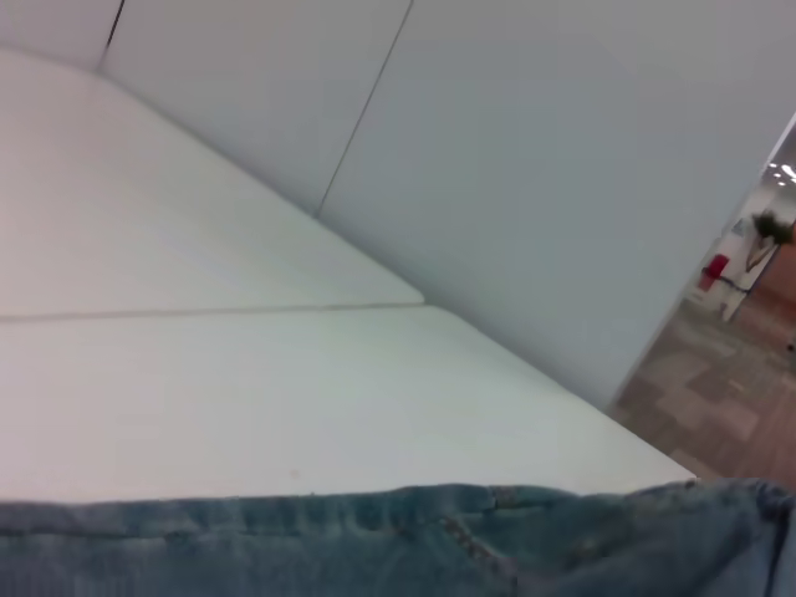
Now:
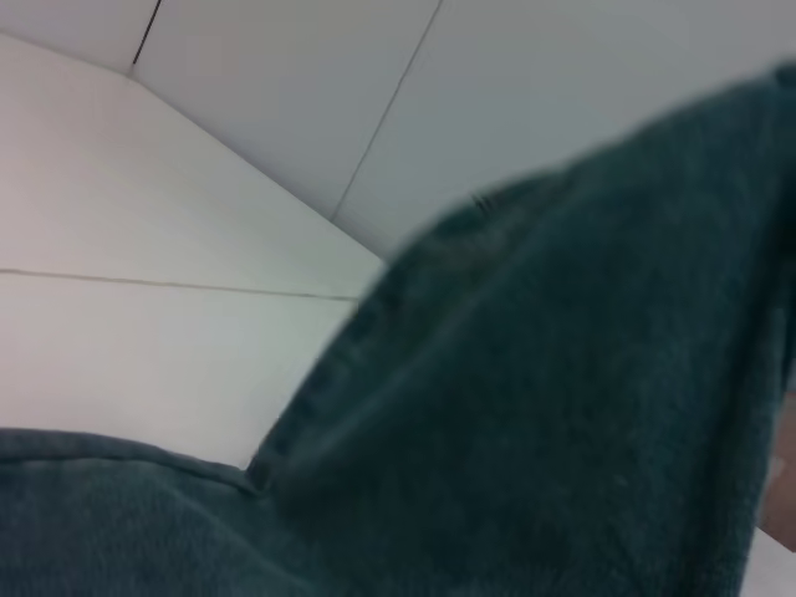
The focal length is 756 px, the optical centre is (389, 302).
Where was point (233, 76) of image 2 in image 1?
[206, 71]
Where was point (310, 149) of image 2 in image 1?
[290, 145]
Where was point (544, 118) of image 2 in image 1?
[526, 109]
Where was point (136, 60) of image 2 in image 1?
[104, 56]
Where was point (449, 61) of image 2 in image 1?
[428, 53]
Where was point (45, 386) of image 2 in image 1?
[62, 447]
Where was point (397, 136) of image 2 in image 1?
[378, 129]
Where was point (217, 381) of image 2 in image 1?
[227, 418]
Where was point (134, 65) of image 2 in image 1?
[103, 61]
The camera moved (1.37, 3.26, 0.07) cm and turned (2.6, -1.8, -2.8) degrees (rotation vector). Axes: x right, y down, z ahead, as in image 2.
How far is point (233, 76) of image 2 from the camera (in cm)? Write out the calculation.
Same point in image 1: (206, 71)
Lens distortion: small
Corrected for the turn = (206, 71) rotated by (-2.6, 1.8, 2.8) degrees = (244, 102)
Shift in y = 102 - 76 = 26 px
Pixels from centre = 102 - 302 = -200 px
Depth = (focal length × move down - pixels from centre × move ahead) / shift = (756 × 3.26 - (-200) × 0.07) / 26 = (2464.56 - (-14)) / 26 = 2478.56 / 26 = 95.3 cm
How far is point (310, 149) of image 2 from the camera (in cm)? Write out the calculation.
Same point in image 1: (290, 145)
Lens distortion: small
Corrected for the turn = (290, 145) rotated by (-2.6, 1.8, 2.8) degrees = (322, 177)
Shift in y = 177 - 149 = 28 px
Pixels from centre = 177 - 302 = -125 px
Depth = (focal length × move down - pixels from centre × move ahead) / shift = (756 × 3.26 - (-125) × 0.07) / 28 = (2464.56 - (-8.75)) / 28 = 2473.31 / 28 = 88.3 cm
